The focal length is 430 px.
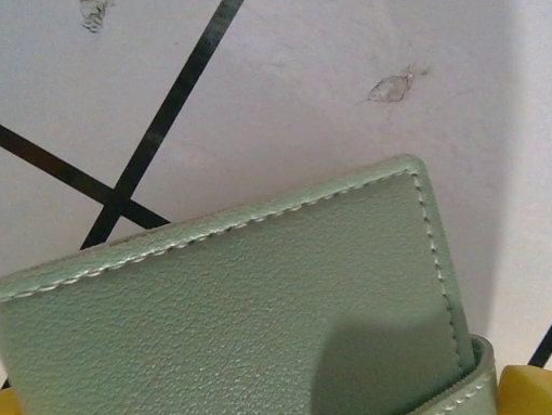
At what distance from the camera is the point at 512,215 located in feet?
0.30

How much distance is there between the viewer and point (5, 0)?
0.09m

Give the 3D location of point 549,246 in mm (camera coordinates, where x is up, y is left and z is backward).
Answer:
(-9, -62, -93)

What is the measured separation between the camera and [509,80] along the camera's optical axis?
9.1 centimetres

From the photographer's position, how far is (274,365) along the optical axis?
6.8 cm

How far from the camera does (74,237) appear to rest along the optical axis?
0.09m

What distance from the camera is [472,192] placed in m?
0.09

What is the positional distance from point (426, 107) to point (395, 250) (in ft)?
0.12

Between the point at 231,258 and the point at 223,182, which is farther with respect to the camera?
the point at 223,182

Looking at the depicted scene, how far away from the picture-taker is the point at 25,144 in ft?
0.30

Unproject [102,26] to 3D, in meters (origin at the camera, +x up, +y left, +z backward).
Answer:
(0.037, 0.035, -0.090)

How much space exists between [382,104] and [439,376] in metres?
0.06

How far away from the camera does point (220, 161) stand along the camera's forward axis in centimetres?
9.1

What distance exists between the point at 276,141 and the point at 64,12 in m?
0.05

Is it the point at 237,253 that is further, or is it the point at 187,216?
the point at 187,216

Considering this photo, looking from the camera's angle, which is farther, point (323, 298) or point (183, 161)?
point (183, 161)

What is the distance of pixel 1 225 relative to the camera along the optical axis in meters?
0.09

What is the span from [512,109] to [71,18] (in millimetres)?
94

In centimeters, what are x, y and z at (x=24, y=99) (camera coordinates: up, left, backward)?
(2.2, 5.1, -9.1)

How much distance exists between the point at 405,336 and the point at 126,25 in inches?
3.22

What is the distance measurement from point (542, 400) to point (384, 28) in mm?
79
